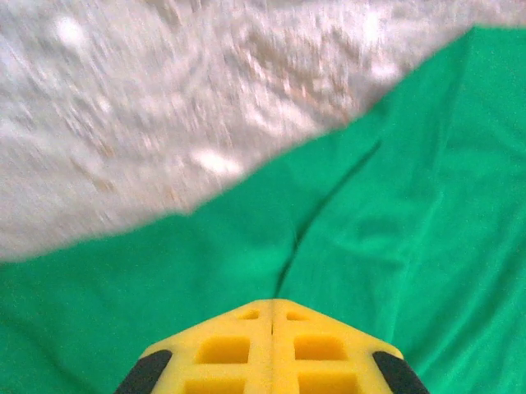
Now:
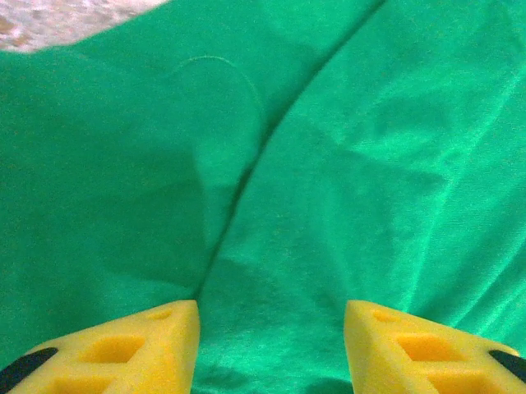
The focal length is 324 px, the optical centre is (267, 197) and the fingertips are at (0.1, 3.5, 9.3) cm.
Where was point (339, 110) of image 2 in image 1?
[336, 226]
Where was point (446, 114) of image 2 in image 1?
[398, 226]
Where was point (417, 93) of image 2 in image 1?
[380, 215]
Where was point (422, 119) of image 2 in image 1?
[384, 229]
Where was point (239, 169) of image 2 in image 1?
[282, 262]
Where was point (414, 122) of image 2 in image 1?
[380, 231]
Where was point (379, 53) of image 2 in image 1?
[356, 195]
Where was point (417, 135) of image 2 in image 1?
[382, 238]
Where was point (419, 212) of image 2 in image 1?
[389, 285]
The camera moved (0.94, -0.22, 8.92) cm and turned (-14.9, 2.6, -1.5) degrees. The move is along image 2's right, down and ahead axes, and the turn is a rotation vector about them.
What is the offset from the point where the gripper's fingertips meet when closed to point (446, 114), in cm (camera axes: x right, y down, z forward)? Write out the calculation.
Match in image 1: (398, 226)
Lens distortion: small
Without the rotation = (398, 226) rotated by (14.9, -2.6, 1.5) degrees = (383, 145)
Parallax in x = 383 − 446 = -63 px
Pixels from centre = 383 − 267 = 116 px
Depth = (focal length × move right − pixels from centre × move ahead) / parallax = (324 × 0.94 − 116 × 8.92) / (-63) = (304.56 − 1034.72) / (-63) = -730.16 / (-63) = 11.6 cm
Right of the camera ≈ 6.6 cm
Down from the camera ≈ -3.0 cm
From the fingertips = (right, down, depth) − fingertips = (6.6, -3.0, 11.6) − (0.1, 3.5, 9.3) = (6.5, -6.5, 2.3) cm
If I closed now, would that point be between the fingertips? no
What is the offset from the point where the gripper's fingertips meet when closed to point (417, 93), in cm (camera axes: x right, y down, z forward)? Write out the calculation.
Match in image 1: (380, 215)
Lens distortion: small
Without the rotation = (380, 215) rotated by (14.9, -2.6, 1.5) degrees = (366, 133)
Parallax in x = 366 − 417 = -51 px
Pixels from centre = 366 − 267 = 99 px
Depth = (focal length × move right − pixels from centre × move ahead) / parallax = (324 × 0.94 − 99 × 8.92) / (-51) = (304.56 − 883.08) / (-51) = -578.52 / (-51) = 11.3 cm
Right of the camera = (x − centre x) × depth / focal length = (417 − 267) × 11.3 / 324 = 5.2 cm
Down from the camera = (y − centre y) × depth / focal length = (93 − 197) × 11.3 / 324 = -3.6 cm
From the fingertips = (right, down, depth) − fingertips = (5.2, -3.6, 11.3) − (0.1, 3.5, 9.3) = (5.1, -7.1, 2.0) cm
If I closed now, would that point be between the fingertips? no
